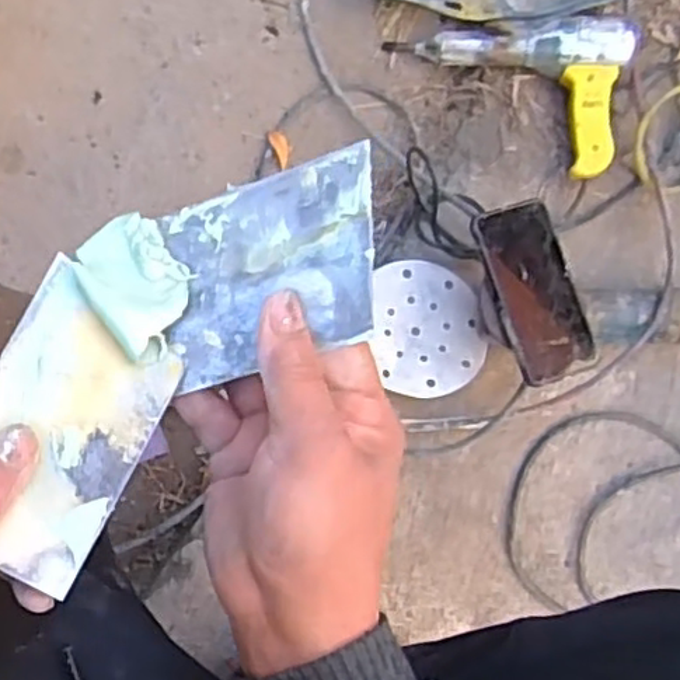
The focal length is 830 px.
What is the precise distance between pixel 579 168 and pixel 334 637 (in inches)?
28.08

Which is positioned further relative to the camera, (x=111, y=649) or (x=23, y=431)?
(x=111, y=649)

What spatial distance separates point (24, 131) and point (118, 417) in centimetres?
58.9

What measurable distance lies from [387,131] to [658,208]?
29.5 centimetres

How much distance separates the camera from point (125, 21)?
2.885ft

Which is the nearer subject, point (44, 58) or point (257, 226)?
point (257, 226)

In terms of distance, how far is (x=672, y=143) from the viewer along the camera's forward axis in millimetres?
991

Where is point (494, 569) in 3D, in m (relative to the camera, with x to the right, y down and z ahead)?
(0.153, 0.235, 0.854)

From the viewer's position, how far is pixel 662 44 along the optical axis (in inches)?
40.09

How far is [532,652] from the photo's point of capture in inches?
16.86

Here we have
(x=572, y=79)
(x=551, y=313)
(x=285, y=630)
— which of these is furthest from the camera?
(x=572, y=79)

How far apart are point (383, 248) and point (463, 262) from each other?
82mm

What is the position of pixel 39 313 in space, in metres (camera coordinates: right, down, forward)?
(-0.132, -0.012, 0.355)

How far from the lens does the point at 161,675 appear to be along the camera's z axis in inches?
16.23

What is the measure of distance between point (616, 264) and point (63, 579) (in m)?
0.782

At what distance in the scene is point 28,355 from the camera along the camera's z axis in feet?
1.151

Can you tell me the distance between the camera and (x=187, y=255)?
0.357 meters

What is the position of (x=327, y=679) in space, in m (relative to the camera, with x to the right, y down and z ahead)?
(-0.005, 0.134, 0.319)

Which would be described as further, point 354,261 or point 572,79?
point 572,79

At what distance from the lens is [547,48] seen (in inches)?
36.73

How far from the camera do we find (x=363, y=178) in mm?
346

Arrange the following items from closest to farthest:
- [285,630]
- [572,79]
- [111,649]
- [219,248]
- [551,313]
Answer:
[285,630]
[219,248]
[111,649]
[551,313]
[572,79]
